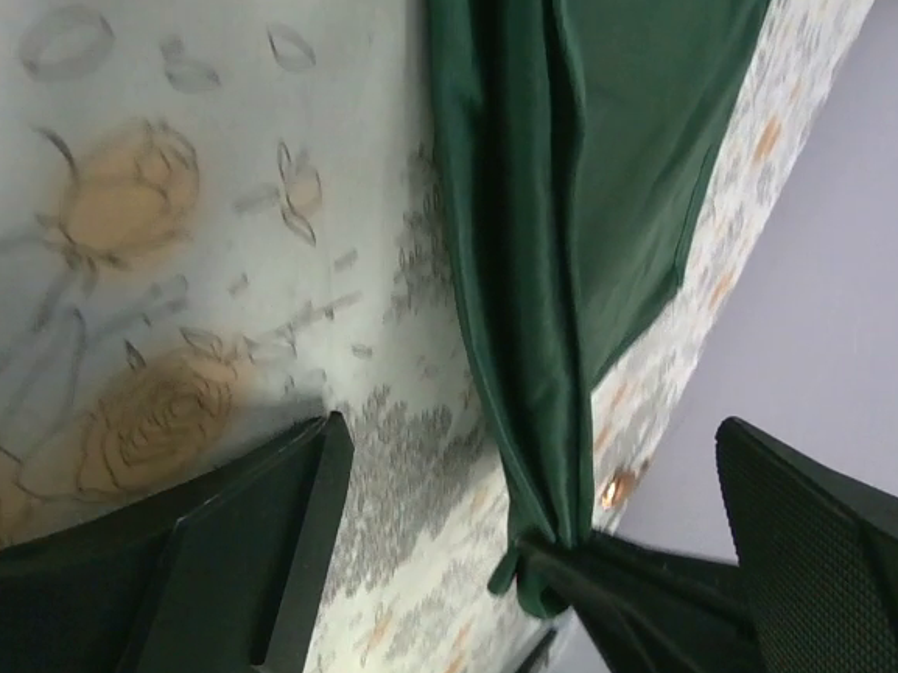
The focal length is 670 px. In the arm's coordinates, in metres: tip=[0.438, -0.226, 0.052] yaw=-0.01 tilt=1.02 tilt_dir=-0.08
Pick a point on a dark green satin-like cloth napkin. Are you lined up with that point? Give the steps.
Dark green satin-like cloth napkin: at (581, 97)
Going straight down, the gripper lands at: (393, 350)
Error right in the image ≈ 0.065 m
Error up in the image ≈ 0.037 m
Image right, in the arm's axes = (cos(yaw), sin(yaw)) = (cos(-0.01), sin(-0.01)) = (1.000, -0.010)
Image up, in the arm's axes = (-sin(yaw), cos(yaw)) = (0.010, 1.000)
Move = error right × image right + error up × image up = 0.065 × (1.000, -0.010) + 0.037 × (0.010, 1.000) = (0.065, 0.036) m
New position = tip + move = (0.438, -0.226) + (0.065, 0.036) = (0.503, -0.190) m
Length of the move = √(0.065² + 0.036²) = 0.074 m
Lined up (within 0.02 m)? 0.074 ≥ 0.02, so no
